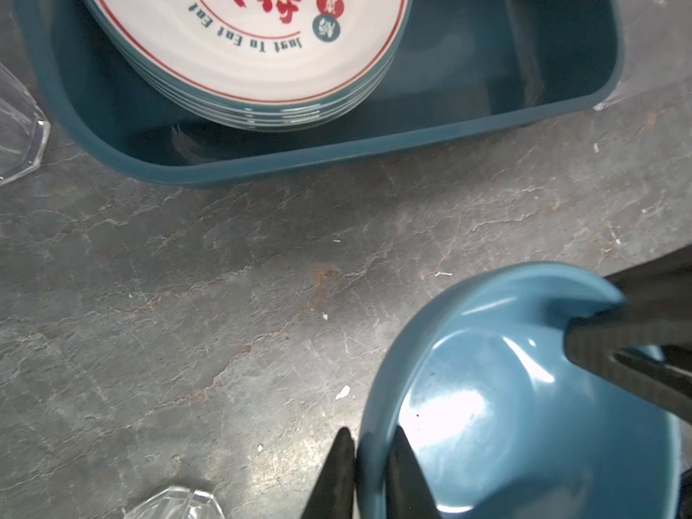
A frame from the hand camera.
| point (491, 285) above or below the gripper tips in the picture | Above |
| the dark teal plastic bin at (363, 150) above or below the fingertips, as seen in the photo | Above |
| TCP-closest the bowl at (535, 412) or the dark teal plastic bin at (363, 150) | The bowl |
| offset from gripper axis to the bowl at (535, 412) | 0.069 m right; 0.025 m down |
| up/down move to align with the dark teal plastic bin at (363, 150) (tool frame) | 0.059 m up |
